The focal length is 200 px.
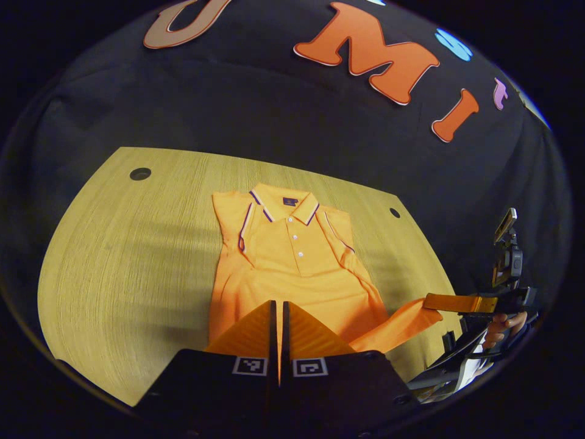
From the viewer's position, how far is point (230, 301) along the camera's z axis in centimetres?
24.8

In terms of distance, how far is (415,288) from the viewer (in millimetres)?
410

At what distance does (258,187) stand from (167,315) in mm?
362

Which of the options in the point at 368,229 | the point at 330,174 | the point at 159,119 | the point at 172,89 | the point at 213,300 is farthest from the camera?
the point at 330,174

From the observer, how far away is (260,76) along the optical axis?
0.321 m

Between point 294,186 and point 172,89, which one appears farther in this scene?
point 294,186

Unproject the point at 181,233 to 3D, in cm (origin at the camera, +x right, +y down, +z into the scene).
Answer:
(-19.2, 2.6, 29.7)

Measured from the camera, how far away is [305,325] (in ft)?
0.343

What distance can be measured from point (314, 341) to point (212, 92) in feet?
1.682

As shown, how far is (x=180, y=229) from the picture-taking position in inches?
11.88

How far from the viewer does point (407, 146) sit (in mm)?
531

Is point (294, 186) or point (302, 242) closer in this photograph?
point (302, 242)

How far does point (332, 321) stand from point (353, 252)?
0.165m

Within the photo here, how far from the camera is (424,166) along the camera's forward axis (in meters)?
0.598

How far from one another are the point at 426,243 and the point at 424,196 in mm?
263

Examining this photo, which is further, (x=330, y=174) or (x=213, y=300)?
(x=330, y=174)

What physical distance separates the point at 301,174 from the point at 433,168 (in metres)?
0.530

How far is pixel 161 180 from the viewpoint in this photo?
1.196ft

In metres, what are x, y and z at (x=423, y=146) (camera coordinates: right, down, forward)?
(0.456, -0.284, 0.515)

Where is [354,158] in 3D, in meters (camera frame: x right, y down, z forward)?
(0.211, -0.231, 0.606)

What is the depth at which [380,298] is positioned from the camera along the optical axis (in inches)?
13.25

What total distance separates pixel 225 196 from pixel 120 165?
1.050 feet

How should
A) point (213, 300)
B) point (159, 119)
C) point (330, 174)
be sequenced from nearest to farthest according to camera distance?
point (213, 300) < point (159, 119) < point (330, 174)
